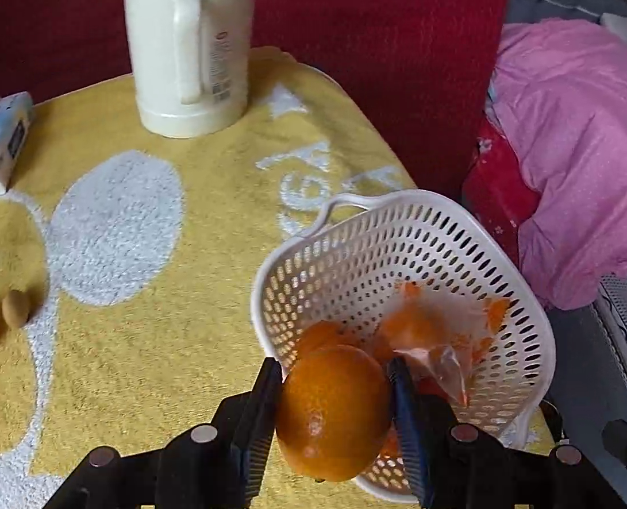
In three-dimensional space, how far apart are point (231,256) and point (486,144) in cm? Leave out the unit. Answer: 113.5
In three-dimensional space, how far apart are point (238,145) and point (505,202) in cm? Leave out the unit. Answer: 97.9
In three-dimensional space, how far apart are point (496,250) and point (114,42) in cm? Leave out the unit. Answer: 82.4
How much distance separates the camera from point (231,256) in cm? Leave out the unit. Answer: 26.9
Compared to point (238,145), how much farther from the lens is point (505,202) in cm? Leave out the unit. Answer: 68.8
Point (496,250) — depth in cm? Leave out the unit. Answer: 21.9
